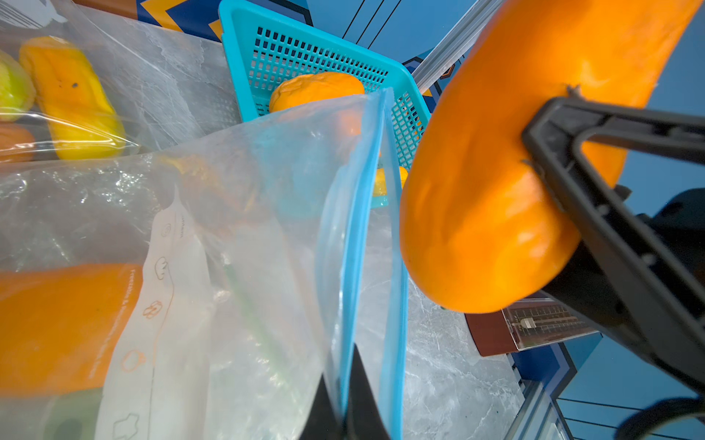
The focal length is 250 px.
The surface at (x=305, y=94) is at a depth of 358 mm.
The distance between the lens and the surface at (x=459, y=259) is 86 mm.
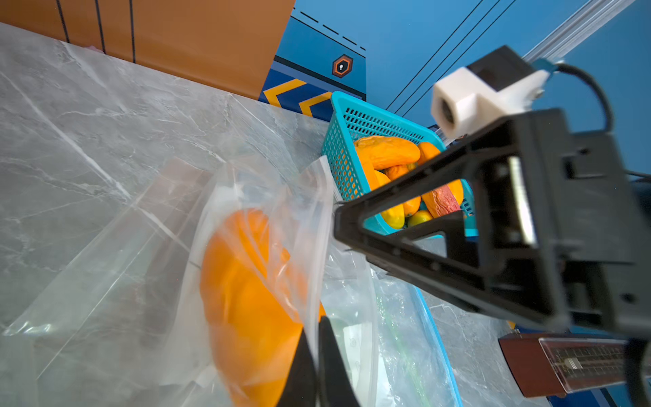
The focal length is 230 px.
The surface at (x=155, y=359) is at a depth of 203 mm.
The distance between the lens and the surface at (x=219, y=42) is 369 mm.
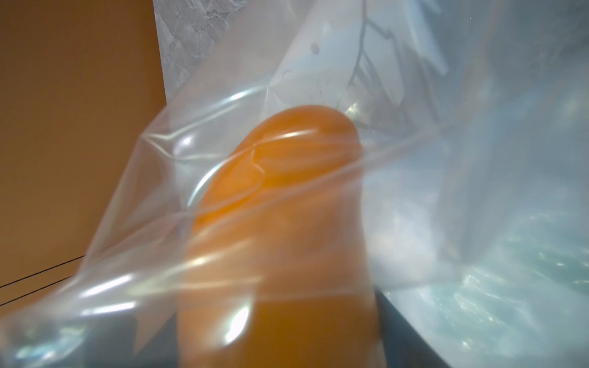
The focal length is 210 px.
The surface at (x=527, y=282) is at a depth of 145 mm.
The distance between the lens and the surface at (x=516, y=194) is 141 mm.
